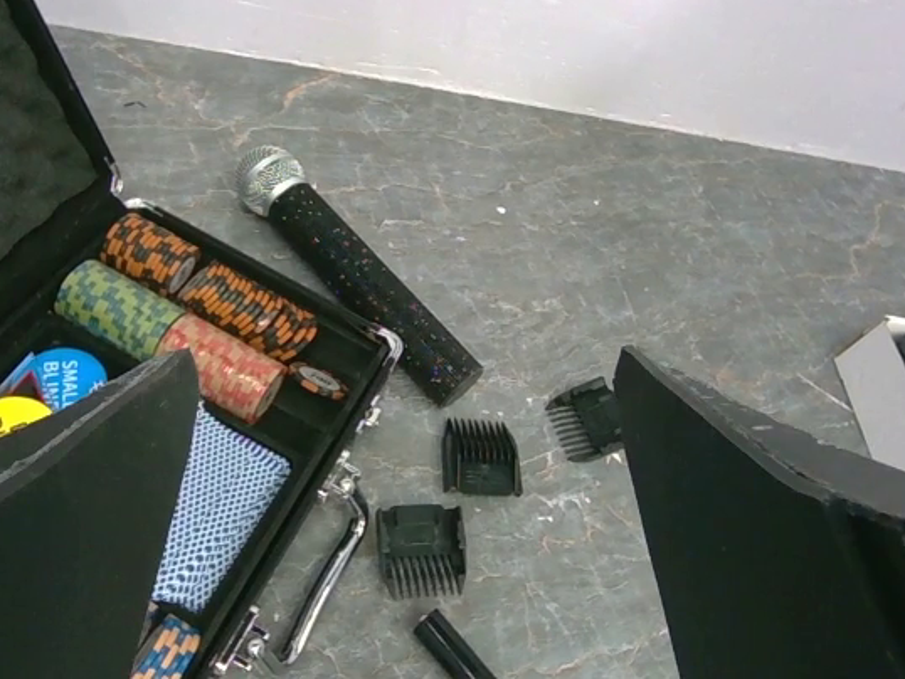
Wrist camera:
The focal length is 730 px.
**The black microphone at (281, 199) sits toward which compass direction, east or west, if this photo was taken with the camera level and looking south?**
east

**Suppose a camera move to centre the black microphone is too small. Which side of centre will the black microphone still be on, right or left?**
left

